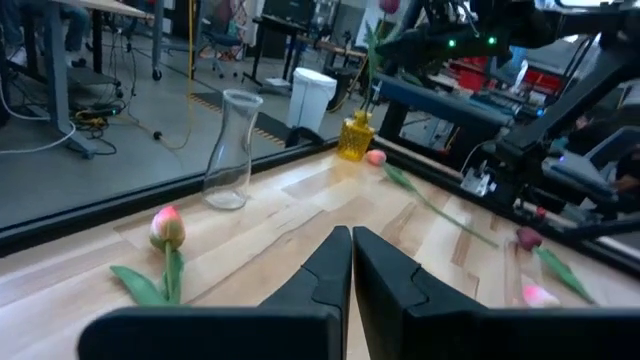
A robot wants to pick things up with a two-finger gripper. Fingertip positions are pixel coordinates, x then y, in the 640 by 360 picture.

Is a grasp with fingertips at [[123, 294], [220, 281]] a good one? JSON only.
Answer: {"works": false, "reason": "slips"}

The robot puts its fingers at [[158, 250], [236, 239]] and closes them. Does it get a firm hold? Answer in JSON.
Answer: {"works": false, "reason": "slips"}

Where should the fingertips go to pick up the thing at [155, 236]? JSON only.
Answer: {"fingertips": [[121, 250], [208, 242]]}

